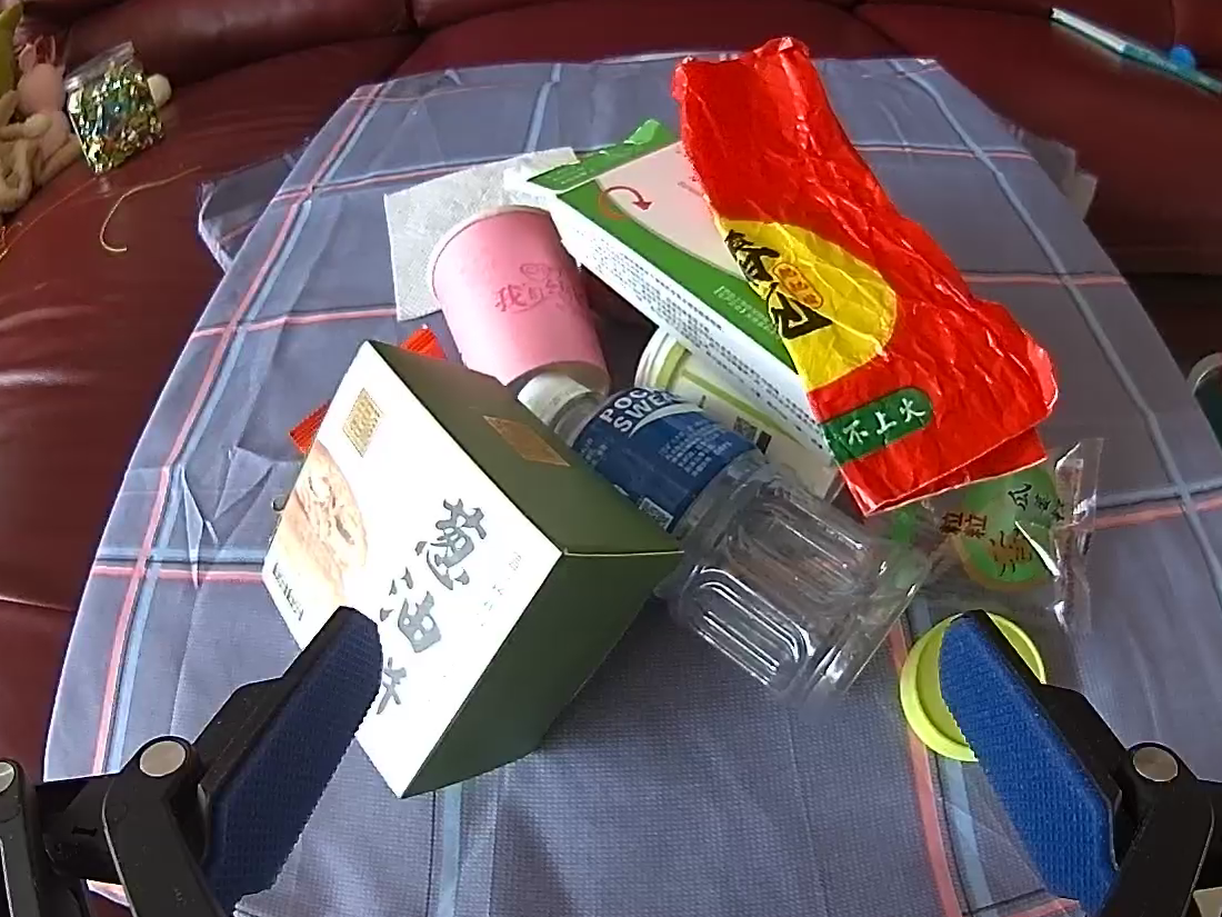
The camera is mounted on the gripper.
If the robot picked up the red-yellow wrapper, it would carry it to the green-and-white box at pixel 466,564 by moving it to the left in the frame.
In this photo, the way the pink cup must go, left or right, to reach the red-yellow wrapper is right.
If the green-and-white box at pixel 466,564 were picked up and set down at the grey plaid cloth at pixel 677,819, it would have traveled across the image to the right.
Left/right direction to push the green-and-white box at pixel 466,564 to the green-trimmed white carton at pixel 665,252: right.
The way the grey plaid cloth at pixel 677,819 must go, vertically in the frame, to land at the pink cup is up.
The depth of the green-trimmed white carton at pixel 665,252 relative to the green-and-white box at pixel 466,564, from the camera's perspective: farther.
